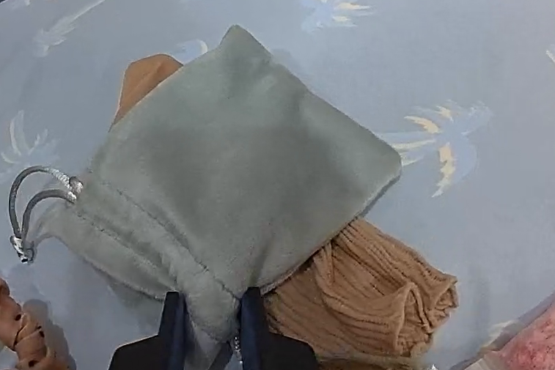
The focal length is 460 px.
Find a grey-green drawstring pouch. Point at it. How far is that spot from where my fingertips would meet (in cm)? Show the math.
Where the fingertips would meet: at (217, 324), depth ≈ 12.9 cm
Grey-green drawstring pouch: at (216, 187), depth ≈ 12.4 cm
Ahead = object depth − fingertip depth = 12.4 − 12.9 = -0.5 cm
Right of the fingertips ≈ 0.0 cm
Down from the fingertips ≈ -4.0 cm
Total distance = √(ahead² + right² + down²) = √((-0.5)² + 0.0² + (-4.0)²) = 4.0 cm
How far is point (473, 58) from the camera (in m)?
0.151
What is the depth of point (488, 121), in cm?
13.5
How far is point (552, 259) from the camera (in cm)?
10.6
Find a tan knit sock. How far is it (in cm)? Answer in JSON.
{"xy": [366, 300], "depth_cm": 11.1}
